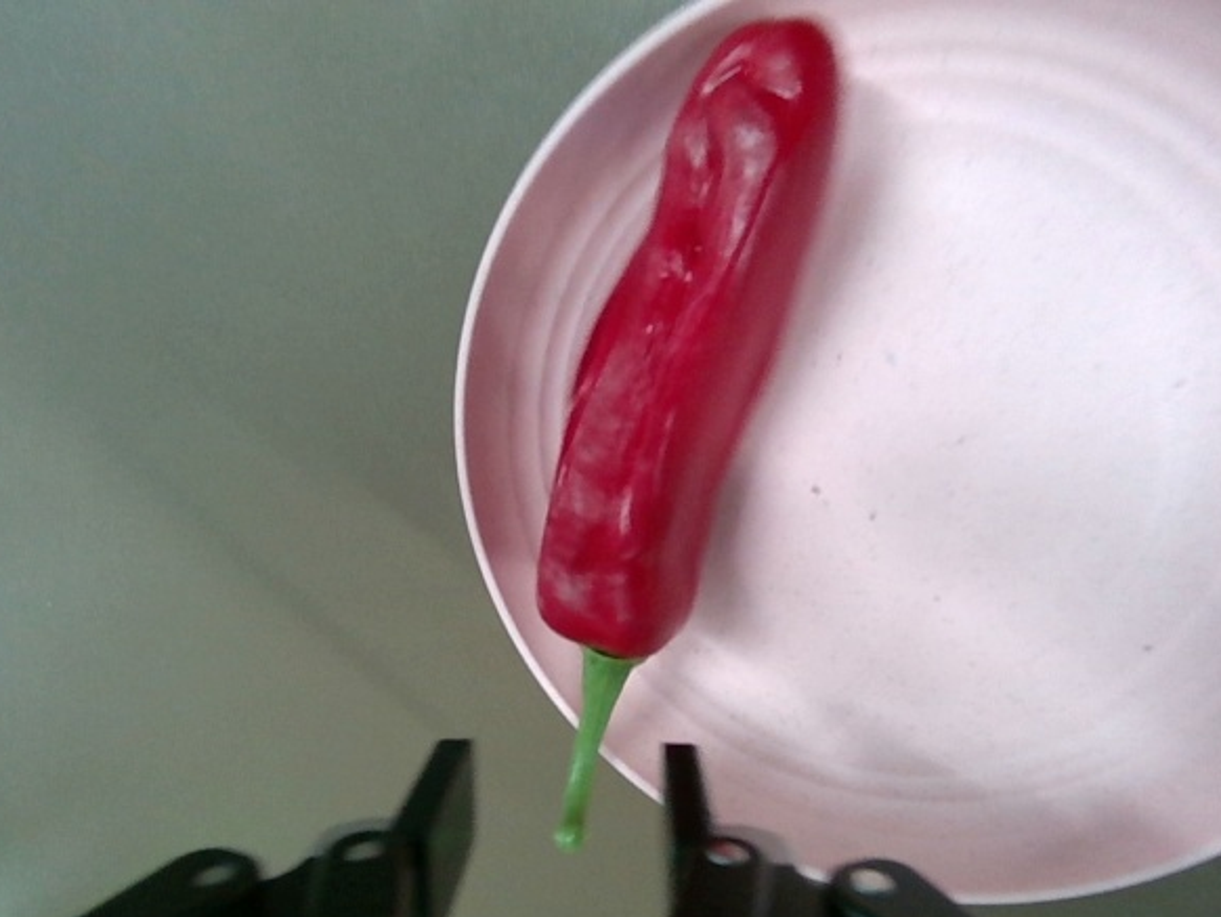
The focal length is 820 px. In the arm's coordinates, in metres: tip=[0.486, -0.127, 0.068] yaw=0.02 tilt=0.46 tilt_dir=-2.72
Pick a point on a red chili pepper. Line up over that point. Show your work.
Red chili pepper: pixel (676, 359)
Going straight down, the gripper lands at: (672, 688)
Error right in the image ≈ 0.013 m
Error up in the image ≈ 0.090 m
Image right, in the arm's axes = (cos(yaw), sin(yaw)) = (cos(0.02), sin(0.02)) = (1.000, 0.020)
Image up, in the arm's axes = (-sin(yaw), cos(yaw)) = (-0.020, 1.000)
Move = error right · image right + error up · image up = 0.013 · (1.000, 0.020) + 0.090 · (-0.020, 1.000) = (0.011, 0.090) m
New position = tip + move = (0.486, -0.127) + (0.011, 0.090) = (0.497, -0.037) m
Distance to move = √(0.011² + 0.090²) = 0.091 m
Lined up before the move (within 0.02 m)? 0.091 ≥ 0.02, so no
